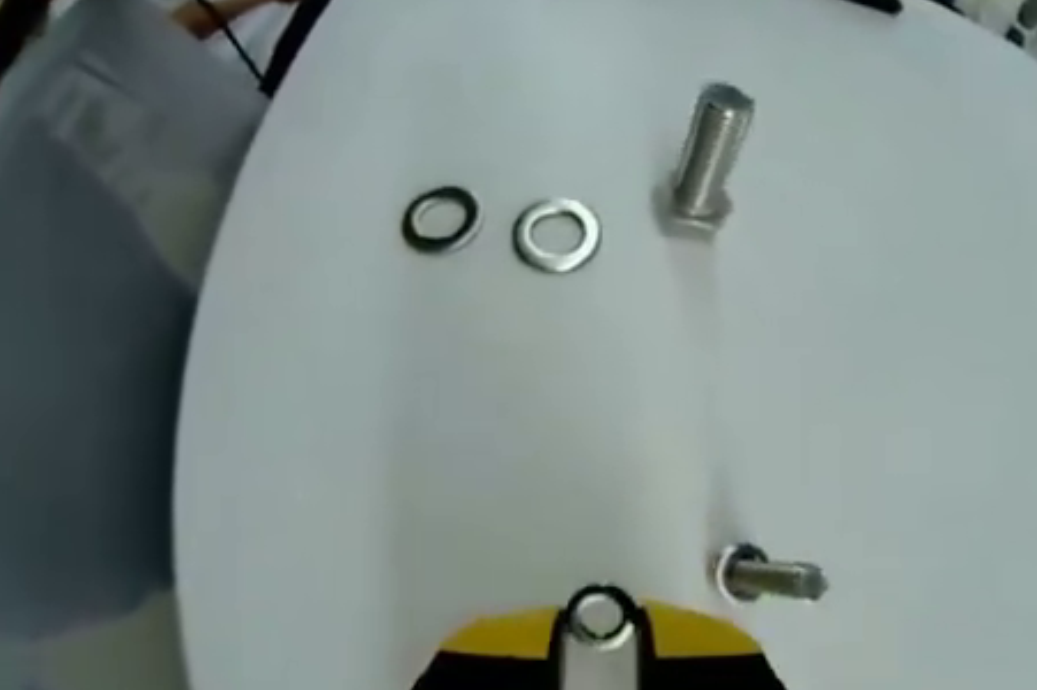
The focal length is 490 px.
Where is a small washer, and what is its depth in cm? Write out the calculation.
Location: (555, 263)
Edges: (516, 235), (598, 235)
Size in the image = 598 - 516 = 82 px
Actual size ≈ 3.3 cm
Distance from the camera = focal length × actual size / size in the image = 490 × 3.3 / 82 = 19.7 cm
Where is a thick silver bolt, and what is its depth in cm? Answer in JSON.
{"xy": [723, 109], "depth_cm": 13.2}
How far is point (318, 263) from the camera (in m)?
0.184
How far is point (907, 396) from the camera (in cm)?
17.4
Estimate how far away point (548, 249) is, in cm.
18.7
